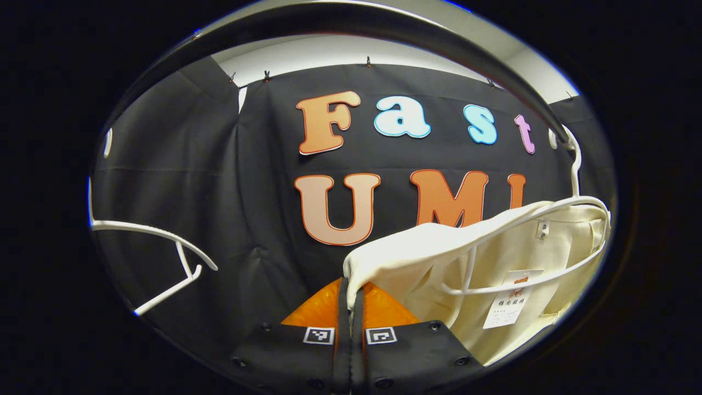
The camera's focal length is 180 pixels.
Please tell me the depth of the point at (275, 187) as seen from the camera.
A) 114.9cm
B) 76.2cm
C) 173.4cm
B
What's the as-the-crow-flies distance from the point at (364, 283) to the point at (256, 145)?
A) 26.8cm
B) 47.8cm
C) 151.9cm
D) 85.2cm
D
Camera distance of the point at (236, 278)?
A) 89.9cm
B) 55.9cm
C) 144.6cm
B
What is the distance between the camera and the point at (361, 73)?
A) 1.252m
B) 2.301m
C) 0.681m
C
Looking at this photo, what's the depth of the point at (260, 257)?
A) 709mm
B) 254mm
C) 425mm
A
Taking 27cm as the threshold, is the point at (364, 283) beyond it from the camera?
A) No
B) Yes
A
